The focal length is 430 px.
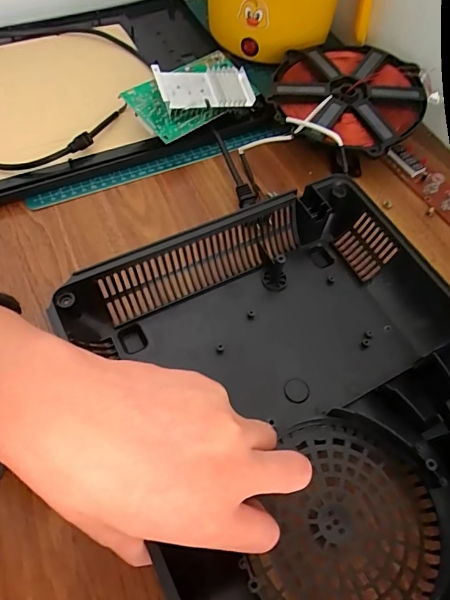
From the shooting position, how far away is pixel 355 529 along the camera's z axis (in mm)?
277

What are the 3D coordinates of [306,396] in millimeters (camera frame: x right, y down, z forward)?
(60, 71, 318)

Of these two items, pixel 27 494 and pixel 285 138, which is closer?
pixel 27 494

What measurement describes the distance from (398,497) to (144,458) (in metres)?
0.192

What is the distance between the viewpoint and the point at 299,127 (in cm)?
44.1

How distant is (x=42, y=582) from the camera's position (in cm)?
26.1

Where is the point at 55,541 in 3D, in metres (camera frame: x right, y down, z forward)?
(-0.106, 0.152, 0.272)

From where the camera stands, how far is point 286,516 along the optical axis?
279mm

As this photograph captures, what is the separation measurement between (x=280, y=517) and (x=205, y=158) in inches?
13.61

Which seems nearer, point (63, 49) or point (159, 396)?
point (159, 396)

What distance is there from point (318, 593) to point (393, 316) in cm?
20.6

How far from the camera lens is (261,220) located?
0.365 metres

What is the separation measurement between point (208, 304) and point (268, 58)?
0.357 meters

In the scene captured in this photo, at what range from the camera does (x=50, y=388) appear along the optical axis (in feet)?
0.603

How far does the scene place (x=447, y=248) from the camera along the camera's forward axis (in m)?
0.424

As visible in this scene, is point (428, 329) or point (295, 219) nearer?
point (428, 329)

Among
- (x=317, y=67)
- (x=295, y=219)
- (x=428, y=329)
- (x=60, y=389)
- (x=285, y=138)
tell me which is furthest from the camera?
(x=317, y=67)

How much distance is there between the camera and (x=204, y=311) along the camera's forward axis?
34.9 cm

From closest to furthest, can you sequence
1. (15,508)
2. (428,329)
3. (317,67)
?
1. (15,508)
2. (428,329)
3. (317,67)

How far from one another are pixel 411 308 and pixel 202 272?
0.570ft

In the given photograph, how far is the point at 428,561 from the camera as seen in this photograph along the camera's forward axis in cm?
26.9

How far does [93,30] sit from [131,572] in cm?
60.2

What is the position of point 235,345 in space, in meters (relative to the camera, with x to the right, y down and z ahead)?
(0.008, 0.036, 0.338)
